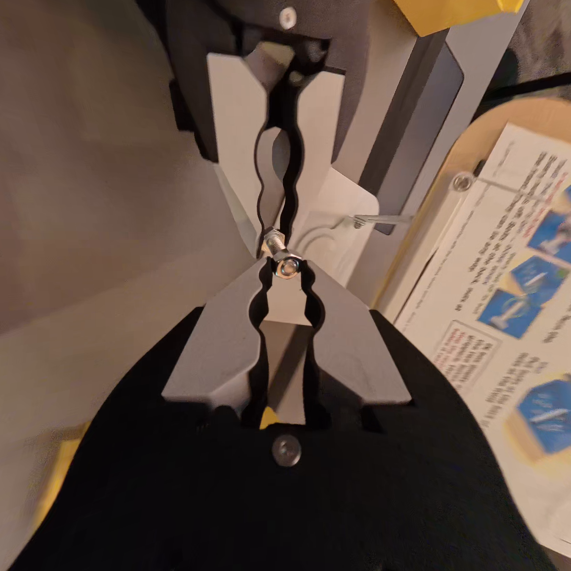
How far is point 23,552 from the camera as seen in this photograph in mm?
40

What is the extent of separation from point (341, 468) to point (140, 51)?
0.976 ft

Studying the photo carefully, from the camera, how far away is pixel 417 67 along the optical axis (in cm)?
32.1

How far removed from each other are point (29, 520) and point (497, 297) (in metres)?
0.572

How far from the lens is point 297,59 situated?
4.73 inches

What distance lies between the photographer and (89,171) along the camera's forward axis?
20.5cm

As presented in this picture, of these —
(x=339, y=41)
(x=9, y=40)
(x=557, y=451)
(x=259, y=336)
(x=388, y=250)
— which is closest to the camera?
(x=259, y=336)

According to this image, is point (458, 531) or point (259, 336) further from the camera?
point (259, 336)

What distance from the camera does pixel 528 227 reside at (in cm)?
17.8

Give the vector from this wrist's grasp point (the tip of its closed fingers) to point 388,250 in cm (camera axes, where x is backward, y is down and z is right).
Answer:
(-28.4, -4.9, 18.7)

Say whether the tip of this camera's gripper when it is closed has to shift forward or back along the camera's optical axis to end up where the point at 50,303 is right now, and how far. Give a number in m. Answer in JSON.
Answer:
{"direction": "forward", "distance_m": 0.073}

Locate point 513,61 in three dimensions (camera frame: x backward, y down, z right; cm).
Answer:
(-126.9, -118.9, 120.6)

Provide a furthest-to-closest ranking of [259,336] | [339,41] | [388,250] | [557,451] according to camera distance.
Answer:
[388,250], [557,451], [339,41], [259,336]

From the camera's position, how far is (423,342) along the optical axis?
20.3 centimetres

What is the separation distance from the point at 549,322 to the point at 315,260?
0.777 feet

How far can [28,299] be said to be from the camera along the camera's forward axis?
21.7 cm

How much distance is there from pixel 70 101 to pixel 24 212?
3.78 inches

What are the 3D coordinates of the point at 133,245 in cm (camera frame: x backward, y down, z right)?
(-24.2, -4.1, -15.3)

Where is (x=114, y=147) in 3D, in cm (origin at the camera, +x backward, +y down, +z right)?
(-20.8, -11.9, -14.8)

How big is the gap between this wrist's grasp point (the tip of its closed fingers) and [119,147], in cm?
18.9

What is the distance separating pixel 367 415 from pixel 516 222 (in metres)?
0.207

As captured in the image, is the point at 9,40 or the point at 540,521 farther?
the point at 540,521

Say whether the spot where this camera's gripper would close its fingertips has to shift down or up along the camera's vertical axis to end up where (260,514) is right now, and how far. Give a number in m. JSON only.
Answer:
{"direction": "down", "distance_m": 0.054}

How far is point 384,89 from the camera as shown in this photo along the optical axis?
0.310 metres

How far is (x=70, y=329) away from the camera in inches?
9.52

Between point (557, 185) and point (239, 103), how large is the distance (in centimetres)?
22.4

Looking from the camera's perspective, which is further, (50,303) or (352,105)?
(50,303)
